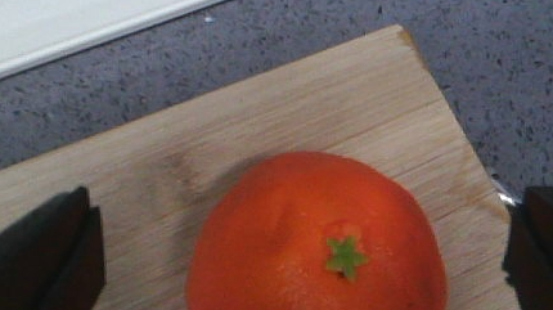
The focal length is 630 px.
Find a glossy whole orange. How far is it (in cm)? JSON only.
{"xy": [315, 284], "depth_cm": 14.8}
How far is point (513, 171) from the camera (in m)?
0.243
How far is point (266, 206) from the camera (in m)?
0.160
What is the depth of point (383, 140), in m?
0.224
